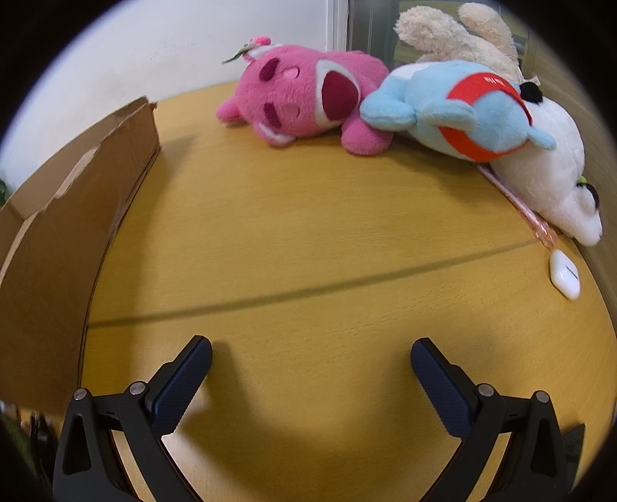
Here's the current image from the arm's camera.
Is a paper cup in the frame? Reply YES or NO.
NO
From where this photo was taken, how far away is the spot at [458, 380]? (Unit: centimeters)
6.5
